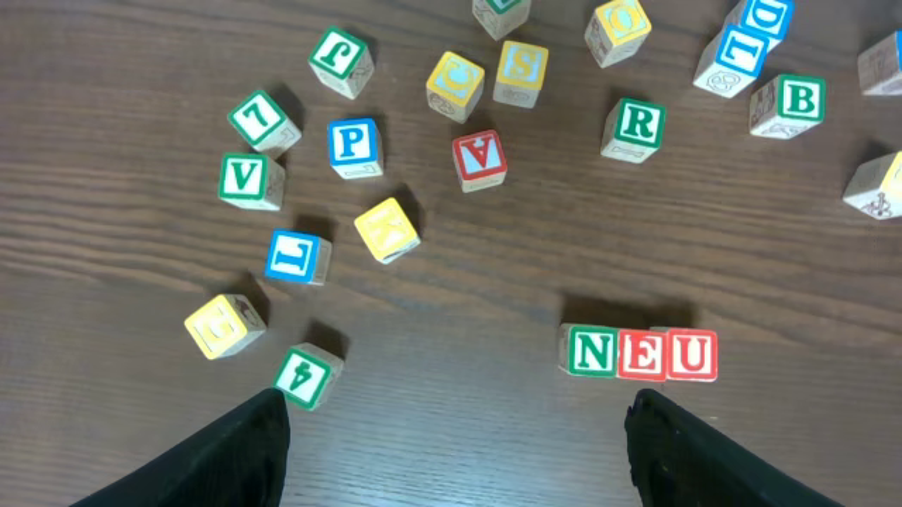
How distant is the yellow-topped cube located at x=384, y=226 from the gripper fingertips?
8.0 inches.

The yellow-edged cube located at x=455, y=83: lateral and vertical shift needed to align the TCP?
Right by 0.0 inches, then up by 1.6 inches.

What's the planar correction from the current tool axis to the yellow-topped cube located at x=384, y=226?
Left by 1.7 inches, then down by 1.5 inches.

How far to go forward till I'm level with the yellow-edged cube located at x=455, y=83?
9.6 inches.

